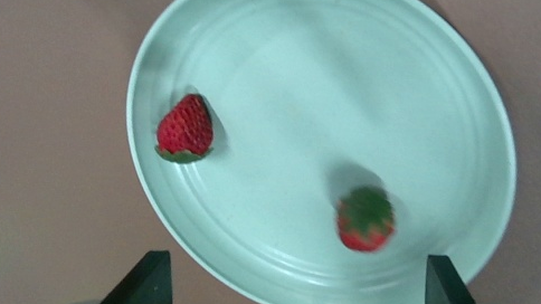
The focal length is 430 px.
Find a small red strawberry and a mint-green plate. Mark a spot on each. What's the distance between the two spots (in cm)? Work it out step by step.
Small red strawberry: pixel (184, 132), depth ≈ 22.7 cm
Mint-green plate: pixel (337, 83), depth ≈ 22.0 cm
Offset in the image plane ≈ 8.3 cm
Depth offset = 22.7 − 22.0 = 0.7 cm
Total distance = √(offset in the image plane² + depth offset²) = √(8.3² + 0.7²) = 8.3 cm
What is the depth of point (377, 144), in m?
0.226
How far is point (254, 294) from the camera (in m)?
0.258
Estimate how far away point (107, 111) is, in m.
0.271
